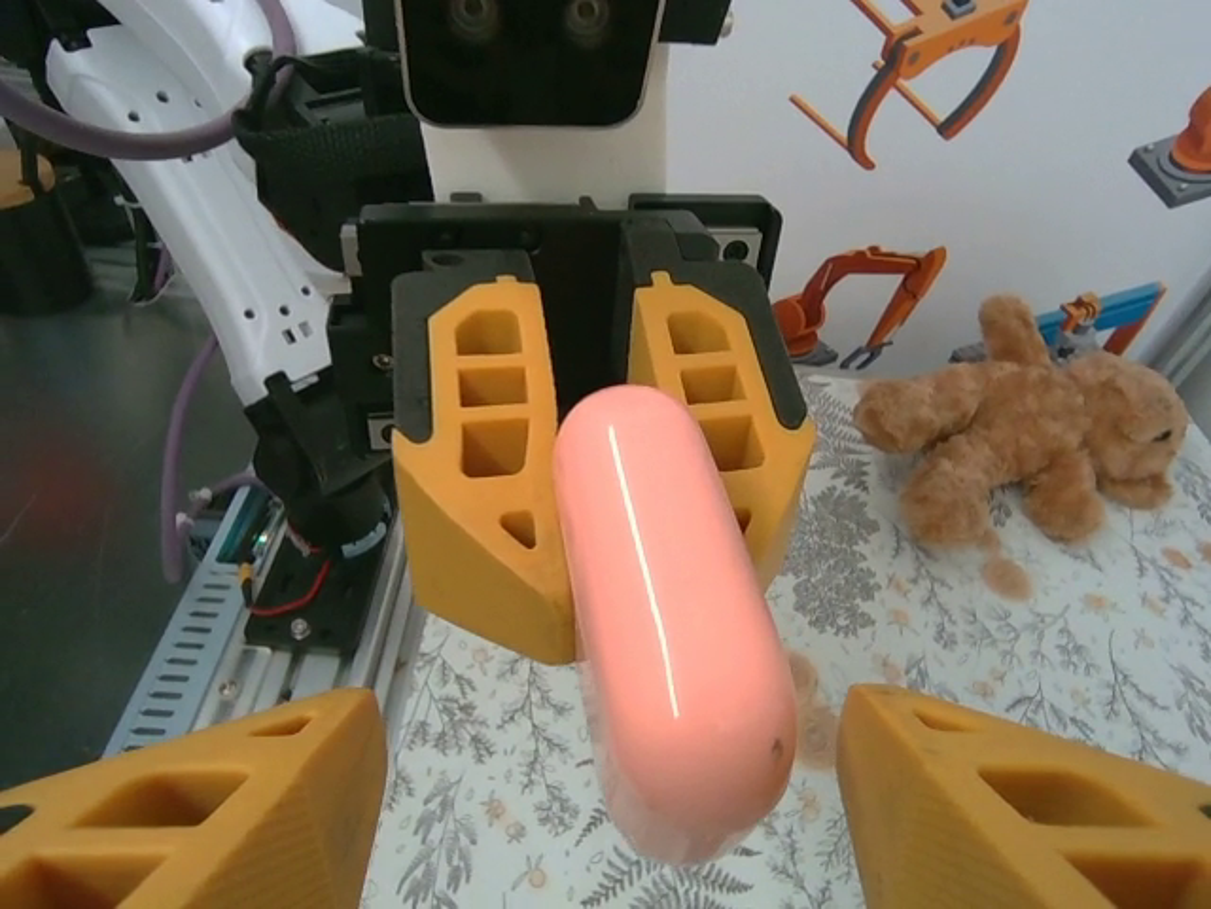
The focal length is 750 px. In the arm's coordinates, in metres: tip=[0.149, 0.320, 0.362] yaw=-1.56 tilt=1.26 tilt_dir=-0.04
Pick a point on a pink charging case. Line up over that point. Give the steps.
Pink charging case: at (687, 686)
Where the gripper would land: (612, 724)
Gap right in the picture ~ 0.006 m
Gap up in the picture ~ -0.004 m
Picture right, in the arm's axes = (cos(yaw), sin(yaw)) = (cos(-1.56), sin(-1.56)) = (0.011, -1.000)
Picture up, in the arm's axes = (-sin(yaw), cos(yaw)) = (1.000, 0.011)
Move = gap right * picture right + gap up * picture up = 0.006 * (0.011, -1.000) + (-0.004) * (1.000, 0.011) = (-0.004, -0.006) m
Target = tip + move = (0.149, 0.320) + (-0.004, -0.006) = (0.145, 0.314) m
Length of the move = sqrt((-0.004)**2 + (-0.006)**2) = 0.007 m
Lined up to begin with (within 0.02 m)? 0.007 < 0.02, so yes
